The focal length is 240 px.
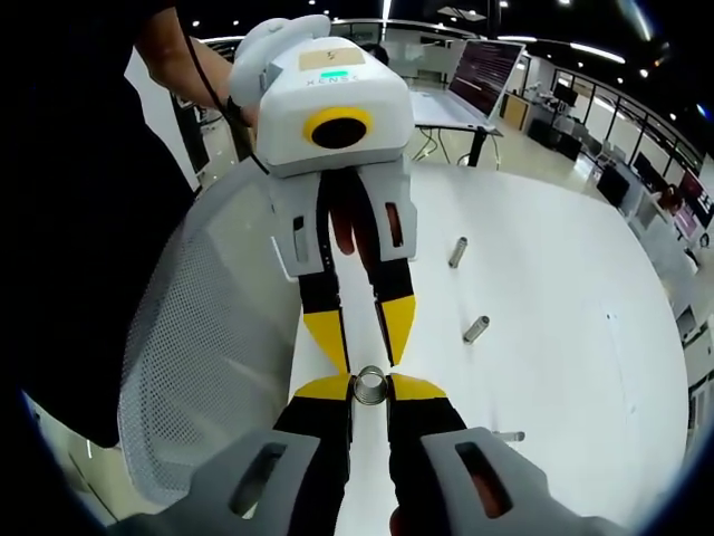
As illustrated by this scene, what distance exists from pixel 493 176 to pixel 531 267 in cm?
32.6

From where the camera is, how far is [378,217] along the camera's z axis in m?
0.133

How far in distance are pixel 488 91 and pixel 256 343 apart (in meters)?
0.694

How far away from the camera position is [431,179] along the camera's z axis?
0.521 meters

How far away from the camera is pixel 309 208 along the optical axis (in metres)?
0.127

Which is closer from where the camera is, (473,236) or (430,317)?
(430,317)

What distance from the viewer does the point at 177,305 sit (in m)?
0.191

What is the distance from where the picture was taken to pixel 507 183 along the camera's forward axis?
21.21 inches

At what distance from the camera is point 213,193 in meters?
0.237

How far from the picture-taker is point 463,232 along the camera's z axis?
40.7 cm

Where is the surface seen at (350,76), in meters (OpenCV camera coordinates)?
(-0.006, -0.071, 0.064)

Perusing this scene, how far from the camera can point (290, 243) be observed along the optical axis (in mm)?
128

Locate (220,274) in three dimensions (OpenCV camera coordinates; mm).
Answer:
(-177, 1, 249)

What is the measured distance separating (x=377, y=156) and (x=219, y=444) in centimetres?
29.7

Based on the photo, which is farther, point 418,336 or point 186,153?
point 186,153

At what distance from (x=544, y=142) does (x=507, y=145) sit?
5.205 feet

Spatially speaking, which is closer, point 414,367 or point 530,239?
point 414,367
